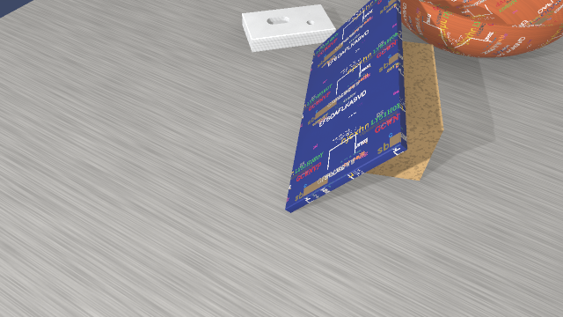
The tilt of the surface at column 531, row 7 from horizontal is 43°.
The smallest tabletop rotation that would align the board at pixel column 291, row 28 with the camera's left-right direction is 15°.
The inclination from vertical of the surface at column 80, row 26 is 90°.
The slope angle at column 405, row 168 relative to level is 90°.
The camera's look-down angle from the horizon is 50°.
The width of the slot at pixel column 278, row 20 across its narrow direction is 1.1cm.
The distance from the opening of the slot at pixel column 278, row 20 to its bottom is 0.5cm.
